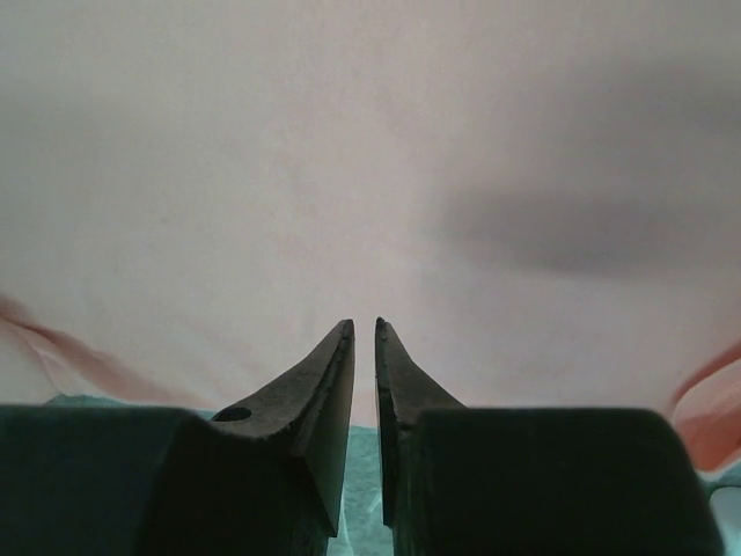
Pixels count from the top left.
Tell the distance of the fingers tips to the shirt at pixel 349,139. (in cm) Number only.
8.8
